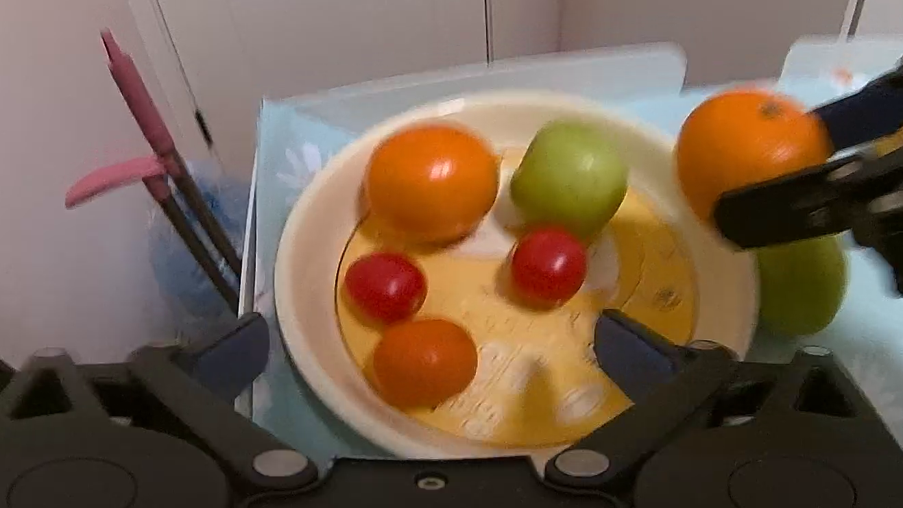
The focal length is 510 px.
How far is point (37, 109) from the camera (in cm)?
60.8
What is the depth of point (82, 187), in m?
0.374
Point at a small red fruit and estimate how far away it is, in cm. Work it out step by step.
Location: (387, 286)
Opposite edges: (361, 310), (411, 260)
Apparent size = sqrt((411 - 361)^2 + (310 - 260)^2) = 71 px
Real size: about 2.8 cm
Distance from the camera = focal length * real size / apparent size = 510 * 2.8 / 71 = 20.1 cm
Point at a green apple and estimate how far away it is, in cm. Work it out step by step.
Location: (569, 181)
Opposite edges: (525, 154), (618, 205)
Apparent size = sqrt((618 - 525)^2 + (205 - 154)^2) = 106 px
Real size: about 4.6 cm
Distance from the camera = focal length * real size / apparent size = 510 * 4.6 / 106 = 22.1 cm
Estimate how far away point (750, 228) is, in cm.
11.9
